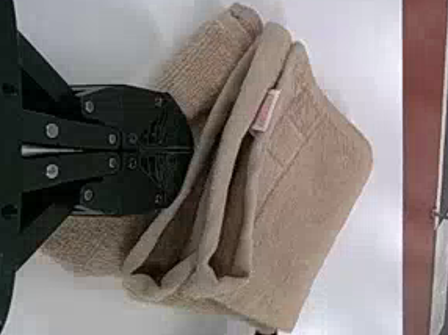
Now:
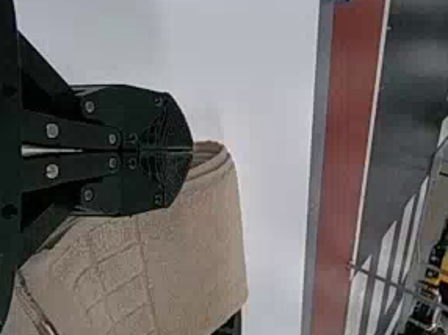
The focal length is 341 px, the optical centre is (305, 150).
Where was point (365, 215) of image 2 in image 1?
[447, 160]
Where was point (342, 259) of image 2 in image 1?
[423, 208]
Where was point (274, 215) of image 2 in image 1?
[365, 79]
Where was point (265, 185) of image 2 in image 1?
[351, 31]
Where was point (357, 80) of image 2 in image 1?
[428, 8]
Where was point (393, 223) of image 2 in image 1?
out of view
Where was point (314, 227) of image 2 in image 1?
hidden
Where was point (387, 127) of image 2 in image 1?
out of view
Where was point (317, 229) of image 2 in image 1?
hidden
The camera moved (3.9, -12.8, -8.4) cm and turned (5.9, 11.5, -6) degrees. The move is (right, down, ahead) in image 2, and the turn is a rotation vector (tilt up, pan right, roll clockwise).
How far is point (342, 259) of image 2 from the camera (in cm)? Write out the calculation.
In image 1: (423, 208)
Lens distortion: small
With the camera's turn undone = (423, 208) rotated by (-5.9, -11.5, 6) degrees = (344, 250)
Parallax in y = 250 - 259 = -9 px, too small to triangulate
Depth by eye ≈ 340.5 cm
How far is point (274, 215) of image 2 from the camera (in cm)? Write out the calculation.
In image 1: (365, 79)
Lens distortion: small
With the camera's turn undone = (365, 79) rotated by (-5.9, -11.5, 6) degrees = (301, 119)
Parallax in y = 119 - 215 = -96 px
Pixels from centre = 119 - 150 = -31 px
Depth = (focal length * move down - pixels from centre * move ahead) / parallax = (341 * (-12.8) - (-31) * (-8.4)) / (-96) = (-4364.8 - 260.4) / (-96) = -4625.2 / (-96) = 48.2 cm
